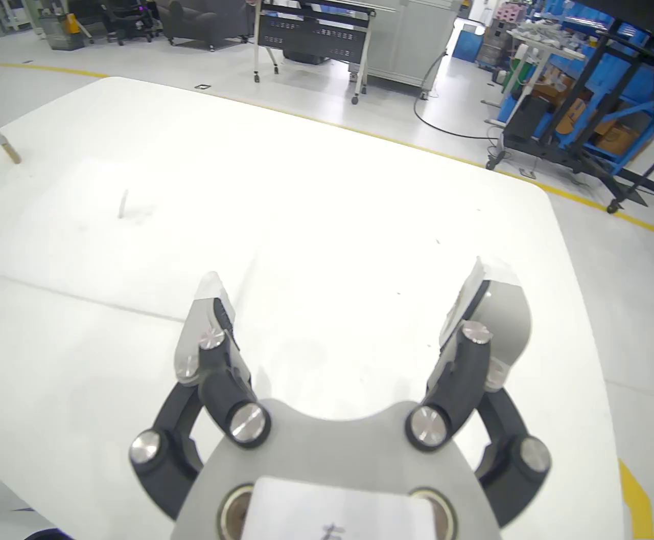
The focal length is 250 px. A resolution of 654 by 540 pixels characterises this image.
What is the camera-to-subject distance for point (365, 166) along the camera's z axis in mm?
417

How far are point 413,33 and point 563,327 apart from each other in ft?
9.70

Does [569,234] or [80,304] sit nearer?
[80,304]

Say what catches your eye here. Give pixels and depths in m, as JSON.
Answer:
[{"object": "key", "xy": [122, 203], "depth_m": 0.300}]

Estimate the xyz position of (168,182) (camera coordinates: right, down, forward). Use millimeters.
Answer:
(-232, -100, 344)

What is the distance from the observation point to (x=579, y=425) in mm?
195

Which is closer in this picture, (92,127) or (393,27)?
(92,127)

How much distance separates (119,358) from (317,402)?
0.578ft

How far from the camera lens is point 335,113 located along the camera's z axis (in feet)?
7.12

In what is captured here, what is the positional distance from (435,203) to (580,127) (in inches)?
100.20

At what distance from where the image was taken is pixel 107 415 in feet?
0.56

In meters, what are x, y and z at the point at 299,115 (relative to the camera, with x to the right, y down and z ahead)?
(-0.250, -1.162, 2.060)

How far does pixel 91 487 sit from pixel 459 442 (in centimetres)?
27.8

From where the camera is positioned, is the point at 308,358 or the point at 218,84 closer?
the point at 308,358

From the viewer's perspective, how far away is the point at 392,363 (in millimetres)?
219

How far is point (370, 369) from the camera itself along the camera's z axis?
0.706 ft

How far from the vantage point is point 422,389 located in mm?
209

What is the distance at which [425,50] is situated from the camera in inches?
89.87
